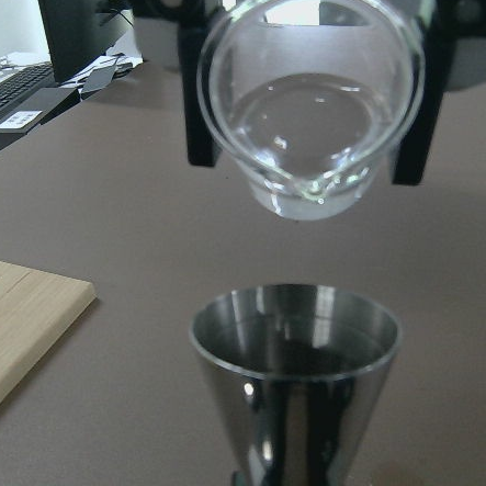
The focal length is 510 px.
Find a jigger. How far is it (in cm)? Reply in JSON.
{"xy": [296, 357], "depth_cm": 14.7}
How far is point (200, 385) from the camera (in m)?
0.361
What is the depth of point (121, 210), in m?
0.568
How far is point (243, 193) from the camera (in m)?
0.583
